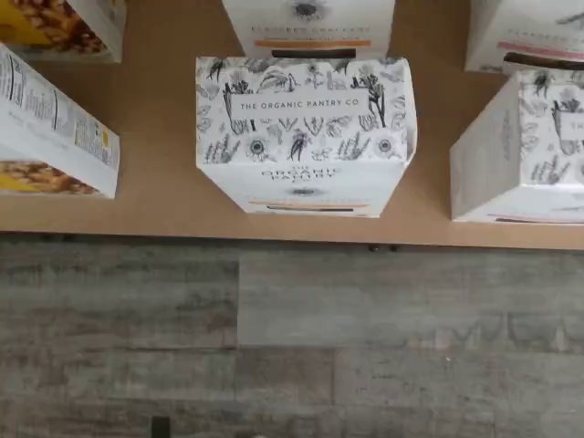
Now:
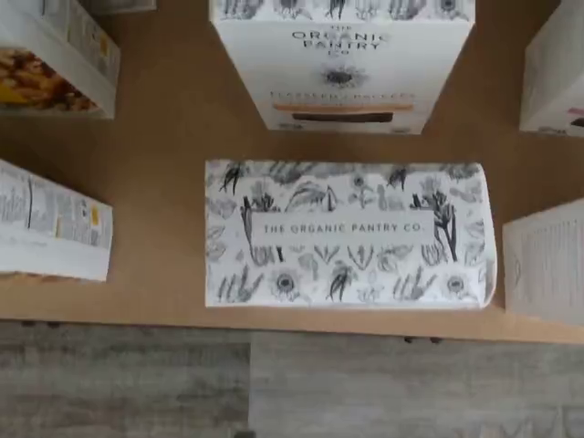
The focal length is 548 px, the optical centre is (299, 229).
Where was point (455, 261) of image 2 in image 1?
[384, 127]
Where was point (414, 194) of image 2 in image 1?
[354, 77]
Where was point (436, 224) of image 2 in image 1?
[370, 99]
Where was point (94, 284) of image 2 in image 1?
[105, 200]
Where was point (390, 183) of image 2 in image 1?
[336, 70]
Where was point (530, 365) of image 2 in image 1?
[479, 277]
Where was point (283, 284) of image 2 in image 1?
[255, 148]
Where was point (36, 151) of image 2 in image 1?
hidden
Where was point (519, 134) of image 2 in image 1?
[465, 73]
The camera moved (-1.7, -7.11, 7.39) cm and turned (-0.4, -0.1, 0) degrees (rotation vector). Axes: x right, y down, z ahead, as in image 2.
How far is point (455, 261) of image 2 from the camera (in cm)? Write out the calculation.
In image 1: (384, 127)
Lens distortion: small
Without the rotation = (384, 127) rotated by (0.4, 0.1, 0) degrees = (385, 123)
Parallax in y = 123 - 261 = -138 px
Pixels from centre = 123 - 229 = -106 px
Depth = (focal length * move down - pixels from centre * move ahead) / parallax = (548 * (-7.11) - (-106) * 7.39) / (-138) = (-3896.28 - (-783.34)) / (-138) = -3112.94 / (-138) = 22.6 cm
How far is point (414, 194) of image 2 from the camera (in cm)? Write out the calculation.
In image 1: (354, 77)
Lens distortion: small
Without the rotation = (354, 77) rotated by (0.4, 0.1, 0) degrees = (355, 73)
Parallax in y = 73 - 194 = -121 px
Pixels from centre = 73 - 229 = -156 px
Depth = (focal length * move down - pixels from centre * move ahead) / parallax = (548 * (-7.11) - (-156) * 7.39) / (-121) = (-3896.28 - (-1152.84)) / (-121) = -2743.44 / (-121) = 22.7 cm
